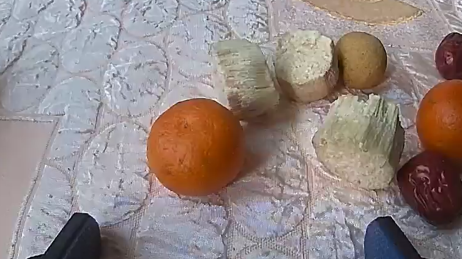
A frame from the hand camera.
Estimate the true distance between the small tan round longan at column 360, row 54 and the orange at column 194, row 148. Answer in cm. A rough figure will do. 8 cm.
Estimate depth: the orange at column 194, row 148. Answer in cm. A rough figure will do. 11 cm.
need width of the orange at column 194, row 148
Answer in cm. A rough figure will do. 3 cm.
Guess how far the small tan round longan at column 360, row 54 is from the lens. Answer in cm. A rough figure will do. 14 cm.
